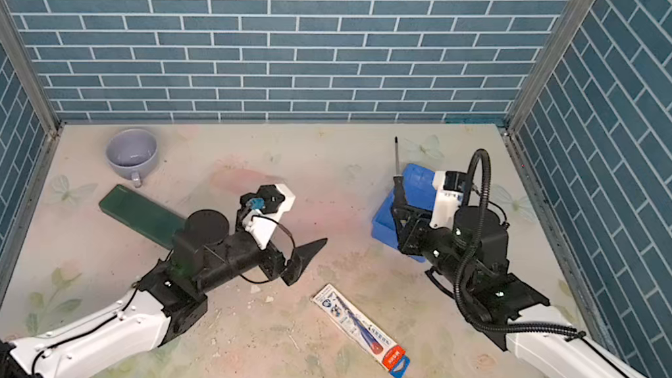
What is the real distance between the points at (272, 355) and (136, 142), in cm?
56.4
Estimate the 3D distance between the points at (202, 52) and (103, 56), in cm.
23.0
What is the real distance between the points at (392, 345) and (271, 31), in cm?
68.1
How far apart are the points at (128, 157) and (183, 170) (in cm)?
13.2
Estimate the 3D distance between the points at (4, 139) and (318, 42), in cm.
72.0
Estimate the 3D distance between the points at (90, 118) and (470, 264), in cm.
100.1
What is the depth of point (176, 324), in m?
0.610
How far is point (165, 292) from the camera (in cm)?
62.1
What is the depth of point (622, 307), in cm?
89.9
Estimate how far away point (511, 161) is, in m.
1.182
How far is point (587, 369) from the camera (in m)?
0.501
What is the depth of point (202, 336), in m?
0.891
